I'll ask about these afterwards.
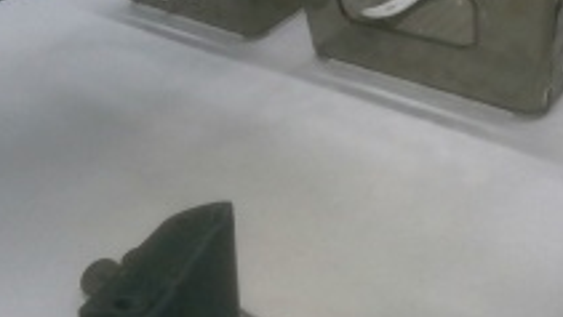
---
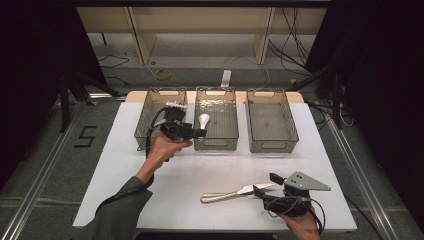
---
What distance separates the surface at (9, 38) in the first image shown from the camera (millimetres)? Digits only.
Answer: 484
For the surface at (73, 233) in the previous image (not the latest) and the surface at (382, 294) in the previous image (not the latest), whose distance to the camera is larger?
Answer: surface at (73, 233) in the previous image (not the latest)
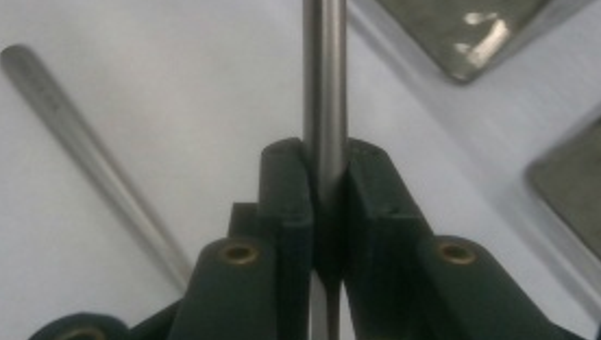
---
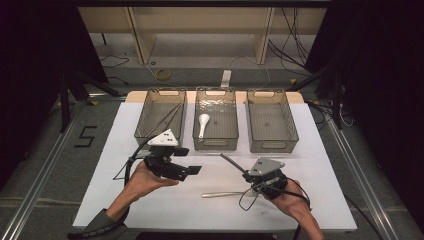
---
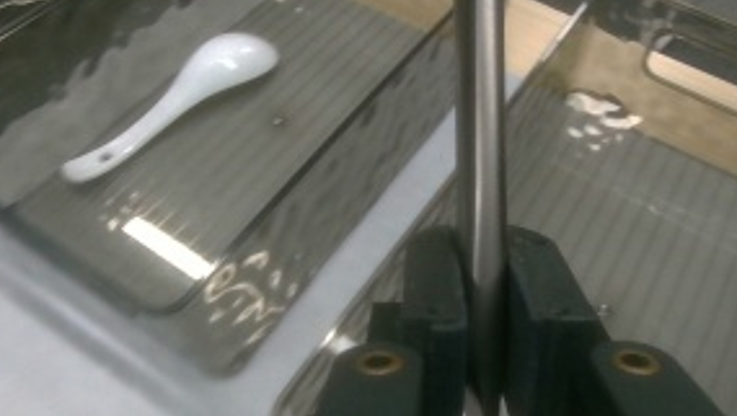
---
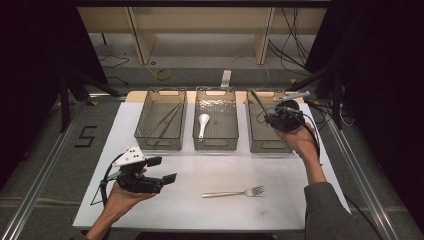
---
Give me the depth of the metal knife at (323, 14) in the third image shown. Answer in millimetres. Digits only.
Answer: 83
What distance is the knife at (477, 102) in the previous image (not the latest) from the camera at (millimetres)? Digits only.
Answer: 86
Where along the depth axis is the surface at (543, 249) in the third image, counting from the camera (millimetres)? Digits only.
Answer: 211
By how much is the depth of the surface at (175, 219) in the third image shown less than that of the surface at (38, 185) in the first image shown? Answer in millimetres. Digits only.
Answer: 149
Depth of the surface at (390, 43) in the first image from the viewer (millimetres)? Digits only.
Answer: 310
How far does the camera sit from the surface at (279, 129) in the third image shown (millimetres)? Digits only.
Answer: 204
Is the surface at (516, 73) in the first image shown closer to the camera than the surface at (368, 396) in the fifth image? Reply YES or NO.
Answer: NO.
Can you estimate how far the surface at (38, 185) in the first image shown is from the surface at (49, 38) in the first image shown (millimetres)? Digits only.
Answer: 179
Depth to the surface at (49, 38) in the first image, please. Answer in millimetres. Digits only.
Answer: 466
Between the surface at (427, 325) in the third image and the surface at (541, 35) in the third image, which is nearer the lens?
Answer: surface at (427, 325) in the third image
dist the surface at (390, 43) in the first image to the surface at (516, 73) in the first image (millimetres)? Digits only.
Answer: 73
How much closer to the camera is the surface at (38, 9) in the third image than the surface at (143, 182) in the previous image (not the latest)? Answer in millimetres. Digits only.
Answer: 104
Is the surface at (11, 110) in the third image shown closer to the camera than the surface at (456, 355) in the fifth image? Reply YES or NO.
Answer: NO.
